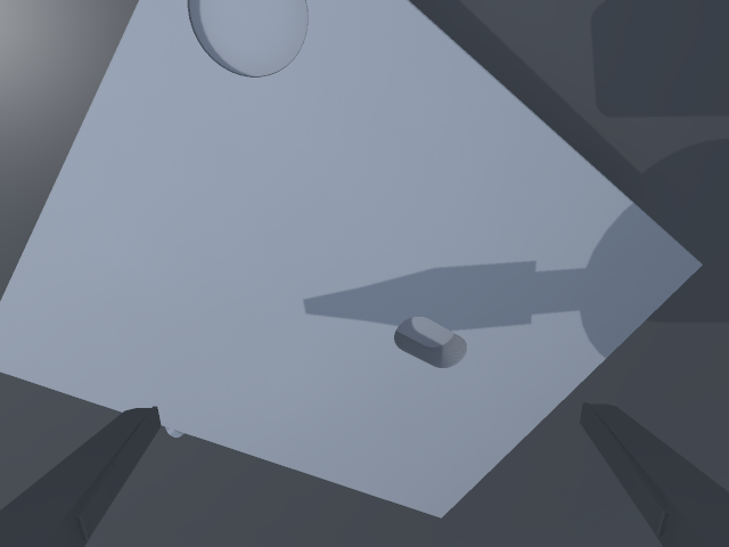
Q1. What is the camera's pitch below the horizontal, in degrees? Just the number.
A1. 61

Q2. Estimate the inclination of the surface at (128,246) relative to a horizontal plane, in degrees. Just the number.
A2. 0

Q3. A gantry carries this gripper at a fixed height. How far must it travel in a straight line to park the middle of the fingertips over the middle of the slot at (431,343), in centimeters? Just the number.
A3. 5

